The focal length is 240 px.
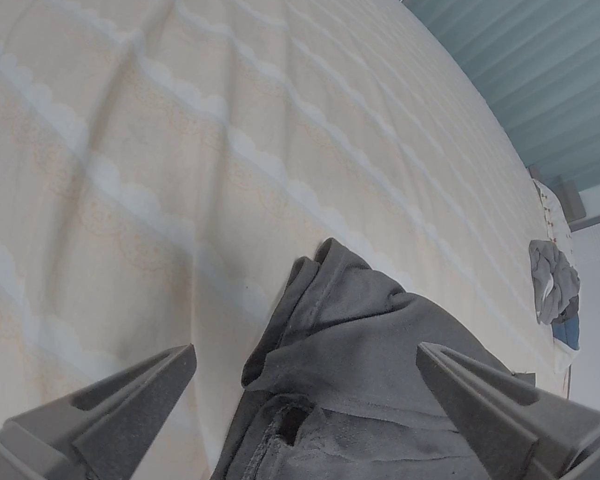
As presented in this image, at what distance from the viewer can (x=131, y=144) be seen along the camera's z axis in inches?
4.52

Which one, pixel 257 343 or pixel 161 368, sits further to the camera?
pixel 257 343

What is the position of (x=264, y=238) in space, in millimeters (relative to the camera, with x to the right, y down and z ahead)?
(-21, -1, 144)

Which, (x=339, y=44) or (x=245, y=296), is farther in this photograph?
(x=339, y=44)

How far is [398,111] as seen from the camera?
0.909 ft

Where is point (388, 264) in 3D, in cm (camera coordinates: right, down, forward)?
(7.3, 2.1, 19.3)

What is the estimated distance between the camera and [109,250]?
10.0 centimetres

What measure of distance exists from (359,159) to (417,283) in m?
0.12

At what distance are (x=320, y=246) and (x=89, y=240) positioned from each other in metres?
0.14

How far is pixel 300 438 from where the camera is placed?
4.31 inches

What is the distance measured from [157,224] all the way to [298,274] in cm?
8.6

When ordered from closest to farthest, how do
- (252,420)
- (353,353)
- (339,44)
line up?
(252,420), (353,353), (339,44)

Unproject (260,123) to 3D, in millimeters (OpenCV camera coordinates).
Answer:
(-28, -84, 162)

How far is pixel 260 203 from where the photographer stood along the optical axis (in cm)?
14.8

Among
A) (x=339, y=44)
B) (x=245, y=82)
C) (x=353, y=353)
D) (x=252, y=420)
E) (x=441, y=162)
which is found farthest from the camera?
(x=441, y=162)

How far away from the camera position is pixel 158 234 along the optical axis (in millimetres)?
114

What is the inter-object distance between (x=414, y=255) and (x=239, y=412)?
19.0cm

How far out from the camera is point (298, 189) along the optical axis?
0.541 feet

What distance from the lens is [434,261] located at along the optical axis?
0.23m

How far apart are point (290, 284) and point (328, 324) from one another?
0.114 feet

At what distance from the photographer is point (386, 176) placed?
0.729 ft

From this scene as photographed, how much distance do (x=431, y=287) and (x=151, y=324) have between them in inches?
9.09

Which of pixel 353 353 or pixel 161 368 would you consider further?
pixel 353 353
